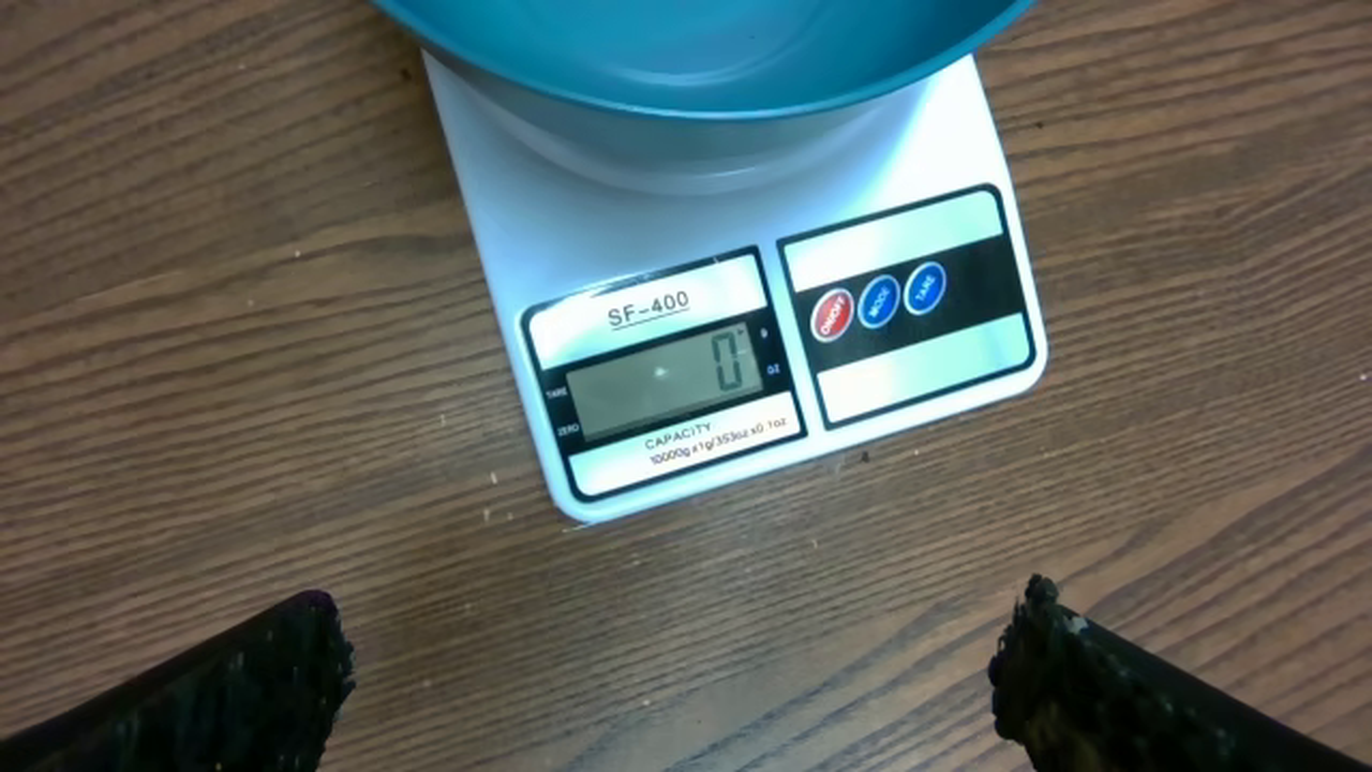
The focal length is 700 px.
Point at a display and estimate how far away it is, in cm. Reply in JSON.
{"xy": [689, 374], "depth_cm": 19.5}
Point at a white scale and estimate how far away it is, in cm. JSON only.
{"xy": [755, 324], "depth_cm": 19.6}
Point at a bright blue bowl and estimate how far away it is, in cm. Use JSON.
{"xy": [717, 61], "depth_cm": 19.3}
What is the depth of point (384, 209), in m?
0.21
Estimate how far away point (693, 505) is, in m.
0.21
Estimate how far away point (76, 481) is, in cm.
19.4
